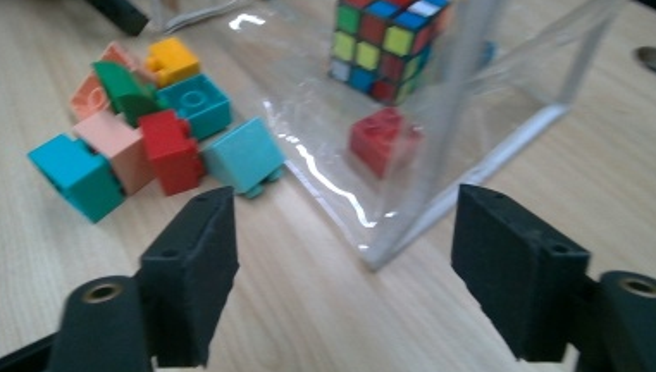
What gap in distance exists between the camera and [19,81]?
240 mm

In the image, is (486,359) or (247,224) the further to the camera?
(247,224)

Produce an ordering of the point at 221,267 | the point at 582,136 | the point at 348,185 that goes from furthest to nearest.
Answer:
the point at 582,136 > the point at 348,185 > the point at 221,267

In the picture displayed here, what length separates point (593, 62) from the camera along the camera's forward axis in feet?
1.05

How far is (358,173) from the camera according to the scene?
0.733 feet

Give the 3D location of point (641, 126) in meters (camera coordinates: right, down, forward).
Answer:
(0.224, -0.043, 0.275)

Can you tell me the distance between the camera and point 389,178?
0.22 meters

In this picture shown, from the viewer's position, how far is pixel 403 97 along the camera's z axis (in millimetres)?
260

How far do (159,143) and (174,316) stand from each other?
134mm

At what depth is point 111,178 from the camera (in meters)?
0.18

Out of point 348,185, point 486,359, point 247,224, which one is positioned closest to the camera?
point 486,359

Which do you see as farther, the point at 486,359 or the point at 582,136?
the point at 582,136

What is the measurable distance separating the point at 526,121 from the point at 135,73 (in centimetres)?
25.5

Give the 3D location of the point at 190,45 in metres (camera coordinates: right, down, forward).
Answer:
(-0.105, -0.107, 0.280)

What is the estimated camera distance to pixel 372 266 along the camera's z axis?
0.19 metres

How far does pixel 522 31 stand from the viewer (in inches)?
13.30

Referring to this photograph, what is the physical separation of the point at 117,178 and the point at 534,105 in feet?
0.91

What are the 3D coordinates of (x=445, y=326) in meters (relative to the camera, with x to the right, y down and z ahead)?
(0.054, 0.065, 0.175)

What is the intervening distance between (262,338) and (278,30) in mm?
239

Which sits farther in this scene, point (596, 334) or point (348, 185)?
point (348, 185)

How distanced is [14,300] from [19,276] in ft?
0.04

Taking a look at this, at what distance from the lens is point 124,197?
196 mm

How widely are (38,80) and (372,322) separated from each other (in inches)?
10.39
